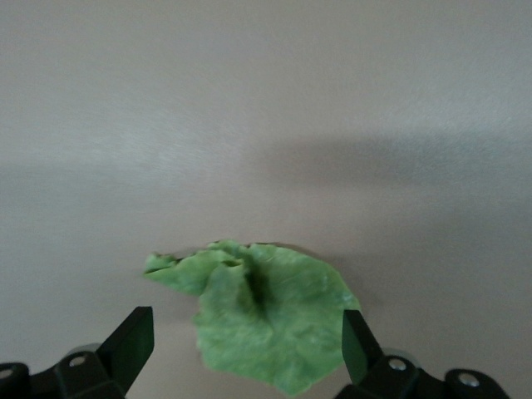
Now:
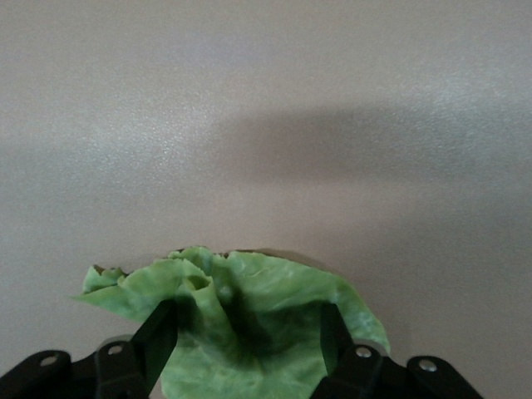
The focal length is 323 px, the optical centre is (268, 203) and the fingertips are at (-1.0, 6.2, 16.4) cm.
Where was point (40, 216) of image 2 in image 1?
[116, 216]
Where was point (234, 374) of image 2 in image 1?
[251, 332]
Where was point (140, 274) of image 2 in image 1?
[188, 261]
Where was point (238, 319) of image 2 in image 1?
[256, 291]
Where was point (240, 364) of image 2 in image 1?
[256, 324]
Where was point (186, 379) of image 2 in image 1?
[215, 336]
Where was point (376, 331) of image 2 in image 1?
[354, 305]
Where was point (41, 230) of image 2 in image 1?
[116, 225]
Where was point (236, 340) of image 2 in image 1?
[254, 306]
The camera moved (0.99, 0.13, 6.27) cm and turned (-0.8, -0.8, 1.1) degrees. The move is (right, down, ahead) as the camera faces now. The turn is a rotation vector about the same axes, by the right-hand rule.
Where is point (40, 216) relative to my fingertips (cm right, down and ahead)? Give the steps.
Same point in image 1: (116, 216)
Lens distortion: small
With the camera's turn undone = (116, 216) rotated by (0.8, 0.8, -1.1) degrees = (122, 214)
Parallax in x = 122 - 40 = 82 px
Pixels from centre = 122 - 268 = -146 px
Depth = (focal length * move right - pixels from centre * move ahead) / parallax = (323 * 0.99 - (-146) * 6.27) / 82 = (319.77 - (-915.42)) / 82 = 1235.19 / 82 = 15.1 cm
Right of the camera = (x - centre x) * depth / focal length = (40 - 268) * 15.1 / 323 = -10.7 cm
Down from the camera = (y - centre y) * depth / focal length = (216 - 203) * 15.1 / 323 = 0.6 cm
Offset = (right, down, depth) - fingertips = (-10.7, 0.6, 15.1) - (-1.0, 6.2, 16.4) = (-9.7, -5.6, -1.3) cm
Would the fingertips close on that exact spot? no
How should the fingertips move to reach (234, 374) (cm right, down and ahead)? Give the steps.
Same point in image 1: (251, 332)
Lens distortion: small
With the camera's turn undone = (251, 332) rotated by (0.8, 0.8, -1.1) degrees = (258, 327)
Parallax in y = 327 - 374 = -47 px
Pixels from centre = 327 - 203 = 124 px
Depth = (focal length * move down - pixels from centre * move ahead) / parallax = (323 * 0.13 - 124 * 6.27) / (-47) = (41.99 - 777.48) / (-47) = -735.49 / (-47) = 15.6 cm
Right of the camera = (x - centre x) * depth / focal length = (234 - 268) * 15.6 / 323 = -1.6 cm
Down from the camera = (y - centre y) * depth / focal length = (374 - 203) * 15.6 / 323 = 8.3 cm
Offset = (right, down, depth) - fingertips = (-1.6, 8.3, 15.6) - (-1.0, 6.2, 16.4) = (-0.6, 2.1, -0.8) cm
Would the fingertips close on that exact spot? no
